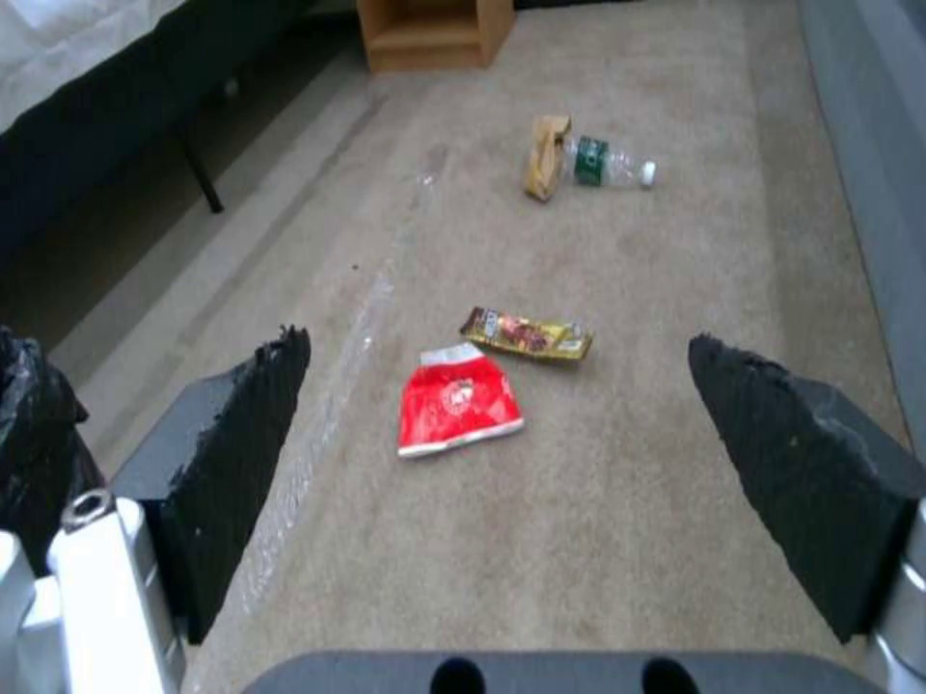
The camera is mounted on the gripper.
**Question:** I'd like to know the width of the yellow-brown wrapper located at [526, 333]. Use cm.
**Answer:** It's about 5.8 cm across.

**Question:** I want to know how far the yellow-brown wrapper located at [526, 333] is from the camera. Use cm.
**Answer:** It's 71.2 cm away.

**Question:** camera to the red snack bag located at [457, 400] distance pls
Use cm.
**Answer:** That's 63.1 cm.

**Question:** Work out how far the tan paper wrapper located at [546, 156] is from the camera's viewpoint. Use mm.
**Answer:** Maybe 942 mm.

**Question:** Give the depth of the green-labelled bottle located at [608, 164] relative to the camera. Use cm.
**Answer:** Roughly 90.3 cm from the viewpoint.

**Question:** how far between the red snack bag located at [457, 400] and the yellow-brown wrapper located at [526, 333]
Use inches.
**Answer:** Looks like 5.8 in.

